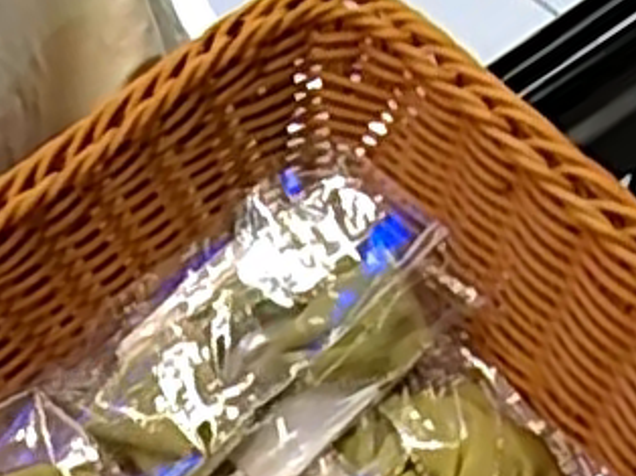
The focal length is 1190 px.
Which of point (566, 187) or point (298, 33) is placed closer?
point (566, 187)

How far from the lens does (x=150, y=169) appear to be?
35.4 centimetres

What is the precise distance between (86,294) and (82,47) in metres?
0.091

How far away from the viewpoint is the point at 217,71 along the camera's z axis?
35.5cm

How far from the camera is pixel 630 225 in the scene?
1.054 feet

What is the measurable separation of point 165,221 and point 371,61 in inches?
3.11

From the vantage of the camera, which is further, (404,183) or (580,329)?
(404,183)

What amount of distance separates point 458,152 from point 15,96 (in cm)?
14.4

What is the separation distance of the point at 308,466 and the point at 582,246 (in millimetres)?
99

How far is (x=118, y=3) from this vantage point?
1.291 feet

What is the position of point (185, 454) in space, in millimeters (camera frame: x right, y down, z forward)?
(-37, 61, 331)

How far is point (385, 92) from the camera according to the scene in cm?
36.8

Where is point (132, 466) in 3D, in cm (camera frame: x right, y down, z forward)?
(-5.3, 6.5, 33.4)

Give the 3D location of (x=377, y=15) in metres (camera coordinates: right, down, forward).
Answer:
(0.017, -0.065, 0.357)

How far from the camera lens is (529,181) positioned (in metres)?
0.336

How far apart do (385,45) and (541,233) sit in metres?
0.072

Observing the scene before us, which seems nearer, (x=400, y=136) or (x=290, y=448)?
(x=290, y=448)

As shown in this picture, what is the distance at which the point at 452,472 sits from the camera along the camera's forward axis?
33.1cm

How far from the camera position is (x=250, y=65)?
36.0cm

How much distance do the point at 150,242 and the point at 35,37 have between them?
8.3cm

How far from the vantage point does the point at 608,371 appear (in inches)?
13.28
